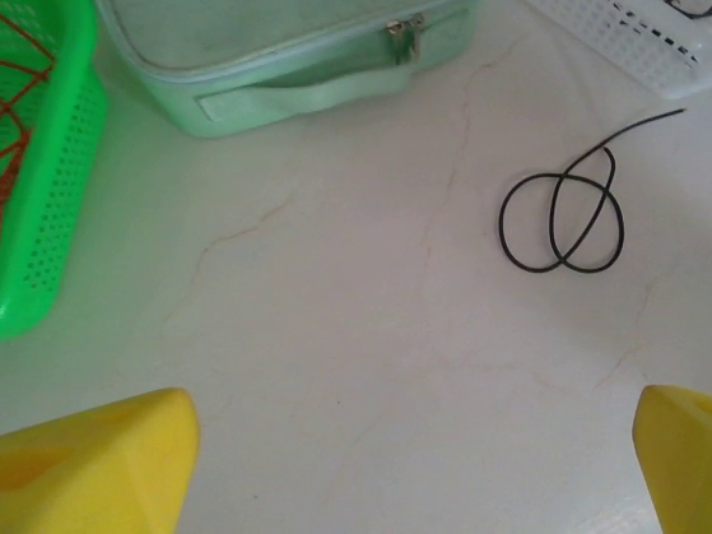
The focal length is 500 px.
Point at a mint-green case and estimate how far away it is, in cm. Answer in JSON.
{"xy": [249, 24], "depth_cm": 30.0}
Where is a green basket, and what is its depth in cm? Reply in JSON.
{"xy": [47, 27], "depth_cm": 33.7}
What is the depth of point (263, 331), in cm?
34.1
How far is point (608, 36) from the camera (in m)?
0.38
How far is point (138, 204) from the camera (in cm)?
35.6
